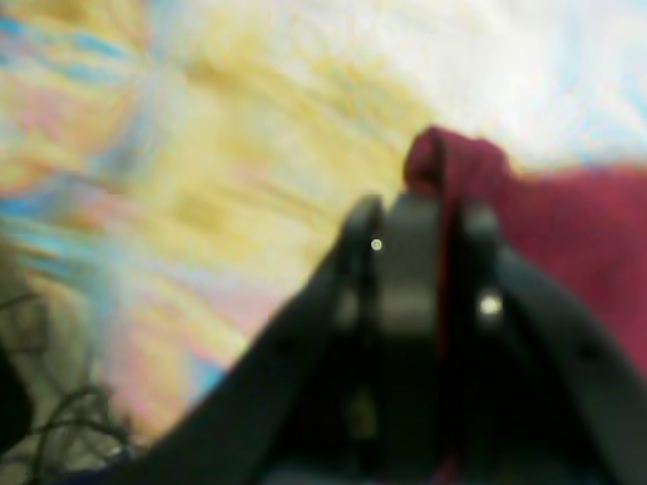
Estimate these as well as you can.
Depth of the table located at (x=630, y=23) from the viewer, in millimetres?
It's roughly 163 millimetres from the lens.
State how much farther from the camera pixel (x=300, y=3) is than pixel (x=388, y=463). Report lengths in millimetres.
It's 79 millimetres farther away.
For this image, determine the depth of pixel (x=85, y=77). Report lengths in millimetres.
Maybe 187 millimetres.
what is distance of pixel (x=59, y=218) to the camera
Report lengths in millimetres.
The camera is 186 millimetres from pixel (x=59, y=218).
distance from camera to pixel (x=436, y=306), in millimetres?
94 millimetres from the camera.
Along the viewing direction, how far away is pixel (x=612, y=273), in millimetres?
Depth: 149 millimetres.
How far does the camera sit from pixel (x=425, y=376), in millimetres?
94 millimetres.
